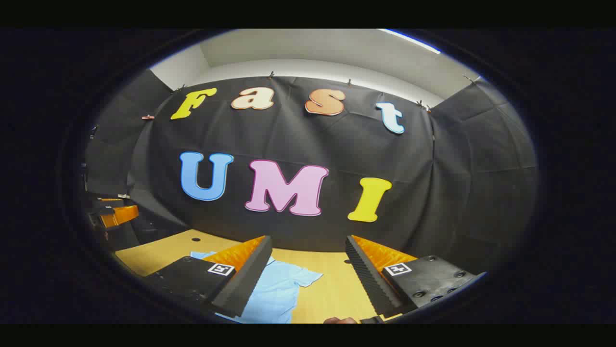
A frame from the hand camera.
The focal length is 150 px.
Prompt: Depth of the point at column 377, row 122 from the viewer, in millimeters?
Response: 660

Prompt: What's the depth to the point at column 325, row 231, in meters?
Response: 0.738

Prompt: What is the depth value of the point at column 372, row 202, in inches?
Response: 28.3

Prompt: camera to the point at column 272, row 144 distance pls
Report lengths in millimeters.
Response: 659

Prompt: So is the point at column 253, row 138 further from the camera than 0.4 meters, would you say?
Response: Yes

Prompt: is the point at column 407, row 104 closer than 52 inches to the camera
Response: Yes

